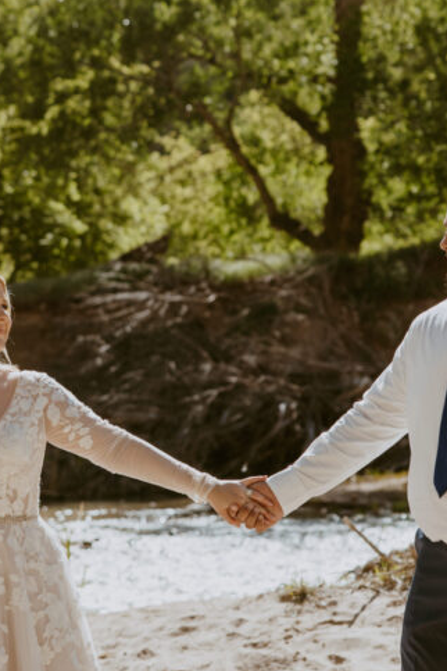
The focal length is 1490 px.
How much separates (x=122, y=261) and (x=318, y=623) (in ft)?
59.5

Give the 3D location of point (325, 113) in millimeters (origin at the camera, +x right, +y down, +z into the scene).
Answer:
(2144, -4676, 31361)

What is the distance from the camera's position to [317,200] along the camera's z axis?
43.2 metres

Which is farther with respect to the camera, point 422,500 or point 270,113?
point 270,113

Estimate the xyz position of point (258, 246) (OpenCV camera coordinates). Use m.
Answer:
(1.00, -2.51, 42.09)

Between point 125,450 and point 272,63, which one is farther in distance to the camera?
point 272,63

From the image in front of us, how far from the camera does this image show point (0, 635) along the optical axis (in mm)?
4634

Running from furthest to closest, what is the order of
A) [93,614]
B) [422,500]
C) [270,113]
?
[270,113], [93,614], [422,500]

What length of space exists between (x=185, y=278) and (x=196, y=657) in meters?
17.2

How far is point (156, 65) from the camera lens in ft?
95.1

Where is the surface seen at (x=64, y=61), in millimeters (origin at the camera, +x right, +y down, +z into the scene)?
(-3072, -5288, 28612)

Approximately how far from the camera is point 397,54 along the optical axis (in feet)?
96.6

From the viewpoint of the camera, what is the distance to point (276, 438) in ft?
73.0

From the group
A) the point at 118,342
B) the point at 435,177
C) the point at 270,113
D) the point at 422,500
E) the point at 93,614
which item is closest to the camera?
the point at 422,500

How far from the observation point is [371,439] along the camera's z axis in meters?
4.86

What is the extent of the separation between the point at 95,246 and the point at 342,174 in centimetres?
868

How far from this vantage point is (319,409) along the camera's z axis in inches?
878

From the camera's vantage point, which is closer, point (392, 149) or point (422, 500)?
point (422, 500)

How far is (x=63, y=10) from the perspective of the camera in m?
28.5

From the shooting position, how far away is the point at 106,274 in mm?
26528

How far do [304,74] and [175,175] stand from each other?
1297 centimetres

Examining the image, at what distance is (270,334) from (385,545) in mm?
9882

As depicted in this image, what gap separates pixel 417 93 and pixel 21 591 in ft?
83.2
